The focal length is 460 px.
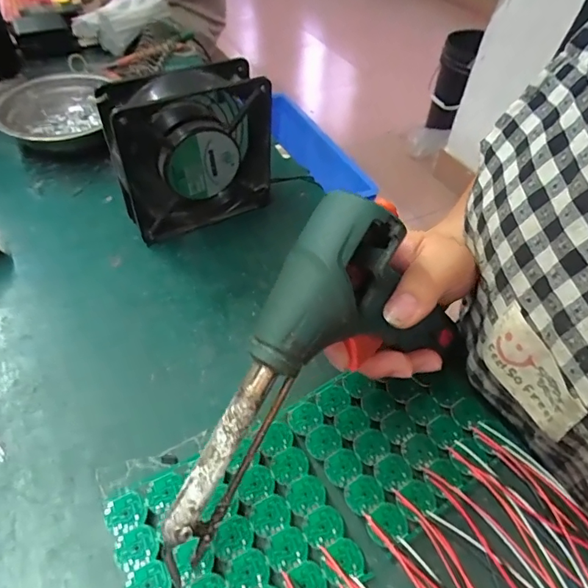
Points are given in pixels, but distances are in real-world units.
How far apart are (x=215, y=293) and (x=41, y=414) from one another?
13.9cm

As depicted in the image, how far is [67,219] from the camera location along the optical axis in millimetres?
400

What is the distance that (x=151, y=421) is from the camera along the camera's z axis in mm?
282

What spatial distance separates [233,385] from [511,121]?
0.744 feet

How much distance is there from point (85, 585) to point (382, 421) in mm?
177

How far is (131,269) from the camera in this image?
0.358 m

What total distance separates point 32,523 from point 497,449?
0.261 meters

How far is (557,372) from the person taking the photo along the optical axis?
0.200 m

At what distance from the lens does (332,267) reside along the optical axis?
0.637ft

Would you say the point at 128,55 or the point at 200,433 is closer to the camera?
the point at 200,433

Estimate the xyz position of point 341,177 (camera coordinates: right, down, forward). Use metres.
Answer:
(0.128, -0.311, 1.221)

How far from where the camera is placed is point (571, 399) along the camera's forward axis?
192 millimetres

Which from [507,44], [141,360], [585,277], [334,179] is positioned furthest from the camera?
[507,44]

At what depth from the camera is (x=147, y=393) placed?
0.963 ft

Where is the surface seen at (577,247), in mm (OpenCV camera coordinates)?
(123, -20, 198)

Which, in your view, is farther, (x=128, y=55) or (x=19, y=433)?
(x=128, y=55)

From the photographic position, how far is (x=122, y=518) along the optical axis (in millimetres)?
236

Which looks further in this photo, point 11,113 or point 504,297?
point 11,113

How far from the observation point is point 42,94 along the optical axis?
490mm

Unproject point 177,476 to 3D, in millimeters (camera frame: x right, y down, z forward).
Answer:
(-64, 101, 252)

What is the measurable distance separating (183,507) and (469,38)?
190.8 cm

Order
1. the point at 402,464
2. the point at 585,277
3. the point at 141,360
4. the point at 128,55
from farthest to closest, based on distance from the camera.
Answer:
1. the point at 128,55
2. the point at 141,360
3. the point at 402,464
4. the point at 585,277

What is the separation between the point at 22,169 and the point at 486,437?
46.8 centimetres
